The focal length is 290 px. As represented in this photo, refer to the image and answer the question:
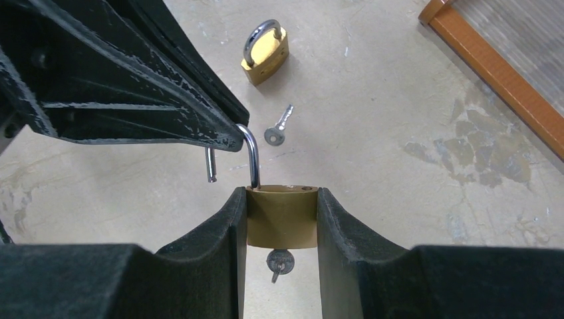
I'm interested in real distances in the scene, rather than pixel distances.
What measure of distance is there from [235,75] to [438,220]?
0.236 meters

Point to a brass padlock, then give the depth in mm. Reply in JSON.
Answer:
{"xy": [281, 216], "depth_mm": 143}

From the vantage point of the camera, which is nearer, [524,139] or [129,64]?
[129,64]

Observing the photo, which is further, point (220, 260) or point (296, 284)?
point (296, 284)

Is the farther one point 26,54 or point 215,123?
point 215,123

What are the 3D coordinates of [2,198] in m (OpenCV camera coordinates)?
(-0.287, 0.035, 0.289)

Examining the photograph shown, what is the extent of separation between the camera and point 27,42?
0.093 meters

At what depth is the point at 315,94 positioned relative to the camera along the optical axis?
0.278 meters

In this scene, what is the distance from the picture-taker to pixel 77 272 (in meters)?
0.032

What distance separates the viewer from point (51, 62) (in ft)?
0.340

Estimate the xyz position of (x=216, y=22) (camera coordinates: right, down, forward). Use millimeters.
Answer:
(-71, -143, 289)

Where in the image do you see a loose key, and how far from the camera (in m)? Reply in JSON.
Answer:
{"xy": [277, 129], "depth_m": 0.276}

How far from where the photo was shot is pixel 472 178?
0.264m

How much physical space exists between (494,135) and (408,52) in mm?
111

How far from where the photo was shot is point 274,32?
0.775 ft

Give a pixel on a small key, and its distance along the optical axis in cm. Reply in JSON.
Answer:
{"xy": [280, 260], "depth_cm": 15.7}

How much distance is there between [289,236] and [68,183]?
0.858 ft

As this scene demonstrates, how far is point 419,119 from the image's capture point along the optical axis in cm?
27.1

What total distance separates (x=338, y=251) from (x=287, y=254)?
0.253ft

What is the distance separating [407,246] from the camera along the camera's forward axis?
0.263 metres

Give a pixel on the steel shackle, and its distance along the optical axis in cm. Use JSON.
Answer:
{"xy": [251, 155], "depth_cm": 14.7}
